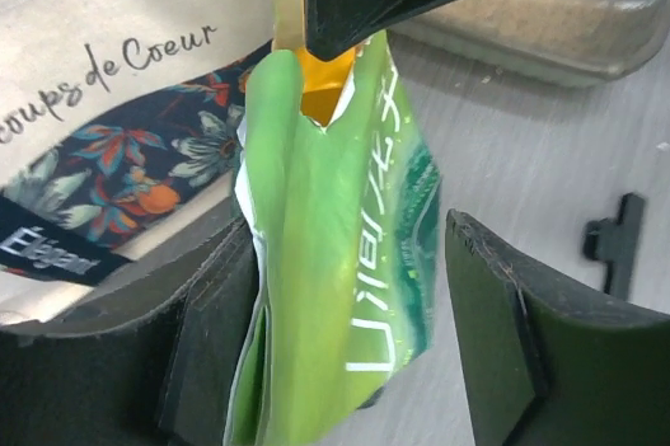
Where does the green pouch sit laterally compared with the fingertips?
Left 0.9 centimetres
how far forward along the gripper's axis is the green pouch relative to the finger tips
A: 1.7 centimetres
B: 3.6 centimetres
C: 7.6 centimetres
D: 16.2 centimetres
B
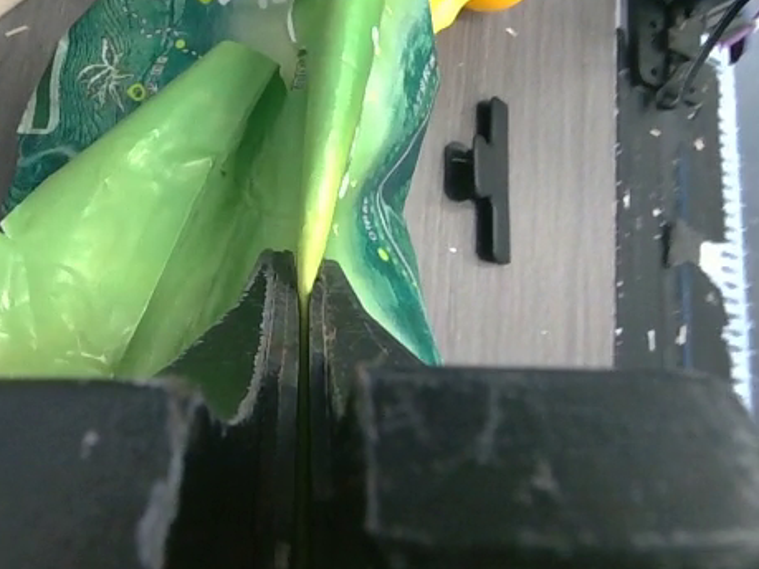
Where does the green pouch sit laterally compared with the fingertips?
Left 1.8 centimetres
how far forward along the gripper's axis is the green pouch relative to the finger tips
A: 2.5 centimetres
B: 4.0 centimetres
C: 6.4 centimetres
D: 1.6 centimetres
B
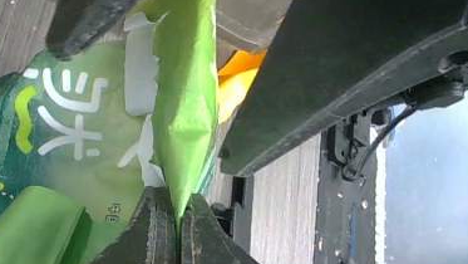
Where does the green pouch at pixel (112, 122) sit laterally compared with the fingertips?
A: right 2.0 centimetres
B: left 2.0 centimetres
B
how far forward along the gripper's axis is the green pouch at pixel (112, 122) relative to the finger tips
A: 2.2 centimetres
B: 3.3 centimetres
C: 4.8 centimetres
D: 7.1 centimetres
A
